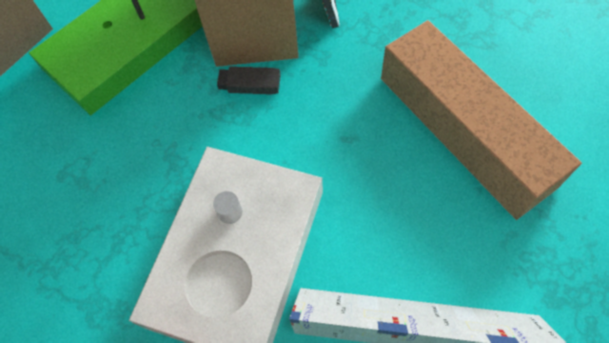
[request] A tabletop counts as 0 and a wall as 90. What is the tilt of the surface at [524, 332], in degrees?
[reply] 60
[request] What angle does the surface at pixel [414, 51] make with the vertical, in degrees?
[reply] 90
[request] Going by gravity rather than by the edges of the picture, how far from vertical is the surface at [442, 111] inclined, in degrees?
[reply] 1
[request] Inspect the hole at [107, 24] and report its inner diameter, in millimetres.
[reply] 8
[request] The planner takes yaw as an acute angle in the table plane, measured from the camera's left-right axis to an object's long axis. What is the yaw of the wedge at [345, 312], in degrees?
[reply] 7
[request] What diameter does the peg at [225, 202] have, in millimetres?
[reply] 16
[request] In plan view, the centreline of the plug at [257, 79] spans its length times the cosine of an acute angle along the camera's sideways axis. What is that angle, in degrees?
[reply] 4
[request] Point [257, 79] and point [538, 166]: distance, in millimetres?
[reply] 202
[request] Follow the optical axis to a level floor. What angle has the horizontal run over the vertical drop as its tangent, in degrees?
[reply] 26
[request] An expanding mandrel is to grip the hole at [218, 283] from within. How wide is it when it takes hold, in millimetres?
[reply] 41
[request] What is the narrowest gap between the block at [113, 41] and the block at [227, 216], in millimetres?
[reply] 99
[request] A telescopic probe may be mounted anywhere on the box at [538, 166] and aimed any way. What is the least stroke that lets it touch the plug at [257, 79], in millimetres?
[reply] 76
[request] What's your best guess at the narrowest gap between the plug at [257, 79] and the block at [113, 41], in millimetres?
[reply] 47
